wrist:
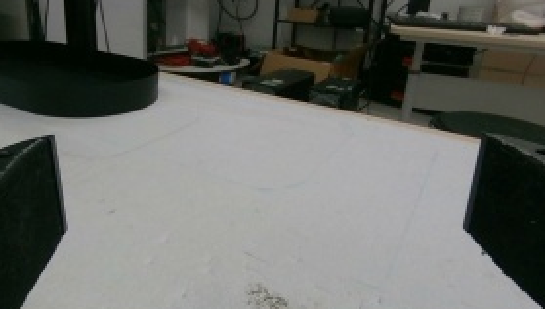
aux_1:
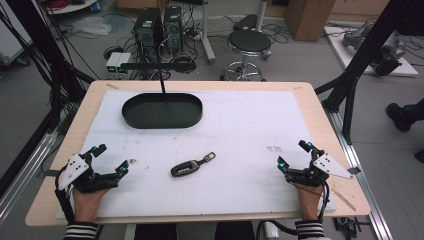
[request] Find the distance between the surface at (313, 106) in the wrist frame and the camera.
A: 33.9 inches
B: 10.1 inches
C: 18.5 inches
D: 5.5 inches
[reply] C
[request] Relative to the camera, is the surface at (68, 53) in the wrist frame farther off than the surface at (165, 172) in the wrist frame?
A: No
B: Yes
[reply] B
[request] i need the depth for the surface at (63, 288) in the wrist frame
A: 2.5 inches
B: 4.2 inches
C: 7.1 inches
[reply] C
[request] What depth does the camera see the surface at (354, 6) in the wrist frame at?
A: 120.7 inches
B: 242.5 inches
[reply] A
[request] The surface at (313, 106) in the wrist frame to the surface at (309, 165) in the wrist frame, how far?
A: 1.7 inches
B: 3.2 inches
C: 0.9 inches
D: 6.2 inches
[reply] D
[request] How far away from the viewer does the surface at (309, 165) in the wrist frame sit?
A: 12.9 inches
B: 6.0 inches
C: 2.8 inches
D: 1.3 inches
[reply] A
